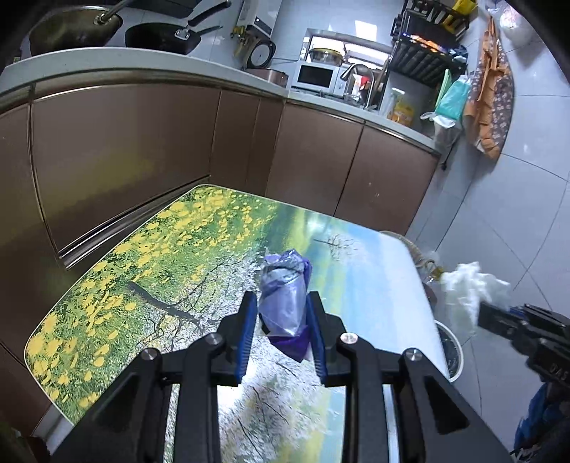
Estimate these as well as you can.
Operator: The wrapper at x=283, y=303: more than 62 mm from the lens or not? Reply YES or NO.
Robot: YES.
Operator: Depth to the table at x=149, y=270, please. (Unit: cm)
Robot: The table at x=149, y=270 sits about 28.6 cm away.
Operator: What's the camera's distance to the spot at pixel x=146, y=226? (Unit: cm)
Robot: 36.9 cm or so.
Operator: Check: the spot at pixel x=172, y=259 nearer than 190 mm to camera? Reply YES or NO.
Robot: NO.
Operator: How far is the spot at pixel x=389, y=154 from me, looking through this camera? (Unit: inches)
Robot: I'd say 39.1 in.
